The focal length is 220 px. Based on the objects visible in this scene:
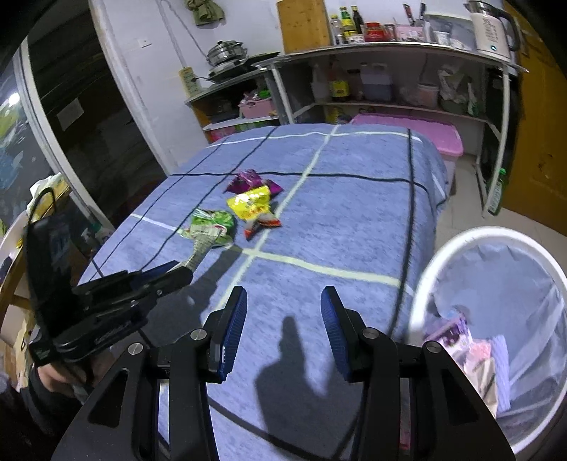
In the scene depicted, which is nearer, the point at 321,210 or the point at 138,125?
the point at 321,210

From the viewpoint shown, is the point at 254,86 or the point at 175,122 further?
the point at 175,122

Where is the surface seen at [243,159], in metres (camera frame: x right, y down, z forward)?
(-0.081, -0.170, 0.444)

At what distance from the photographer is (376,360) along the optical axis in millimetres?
61

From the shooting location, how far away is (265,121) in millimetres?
1060

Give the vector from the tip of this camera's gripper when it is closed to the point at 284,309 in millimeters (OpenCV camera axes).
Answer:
(1, 25, 56)

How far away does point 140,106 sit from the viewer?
38.12 inches

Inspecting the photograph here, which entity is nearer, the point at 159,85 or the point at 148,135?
the point at 159,85

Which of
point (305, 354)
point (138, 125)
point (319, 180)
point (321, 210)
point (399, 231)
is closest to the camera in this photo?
point (305, 354)

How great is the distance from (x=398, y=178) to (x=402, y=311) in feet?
0.607

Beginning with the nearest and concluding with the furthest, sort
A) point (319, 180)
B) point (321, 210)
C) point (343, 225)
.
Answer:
1. point (343, 225)
2. point (321, 210)
3. point (319, 180)

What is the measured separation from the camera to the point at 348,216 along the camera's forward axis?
9.26 inches

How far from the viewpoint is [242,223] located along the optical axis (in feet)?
0.943

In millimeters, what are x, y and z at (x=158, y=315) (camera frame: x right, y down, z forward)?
(-145, 90, 218)

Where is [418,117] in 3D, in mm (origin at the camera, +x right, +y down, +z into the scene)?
(689, -610, 814)

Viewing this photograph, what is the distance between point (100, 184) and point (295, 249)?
125.76 inches

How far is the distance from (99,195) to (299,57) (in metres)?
2.922

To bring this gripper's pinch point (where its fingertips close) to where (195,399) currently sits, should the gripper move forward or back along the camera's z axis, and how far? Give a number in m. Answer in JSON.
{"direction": "back", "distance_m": 0.083}

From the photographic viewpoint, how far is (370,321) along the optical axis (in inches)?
6.01

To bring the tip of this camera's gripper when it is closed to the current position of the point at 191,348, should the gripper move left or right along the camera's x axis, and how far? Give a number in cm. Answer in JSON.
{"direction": "left", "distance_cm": 3.4}

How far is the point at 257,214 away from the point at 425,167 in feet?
0.881

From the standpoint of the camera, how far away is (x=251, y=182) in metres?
0.278

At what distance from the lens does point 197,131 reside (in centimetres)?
131.8

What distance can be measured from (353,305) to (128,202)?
2.703 metres

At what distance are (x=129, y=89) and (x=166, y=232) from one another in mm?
1301

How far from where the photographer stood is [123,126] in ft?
6.983

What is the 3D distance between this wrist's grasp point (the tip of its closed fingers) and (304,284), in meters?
0.071
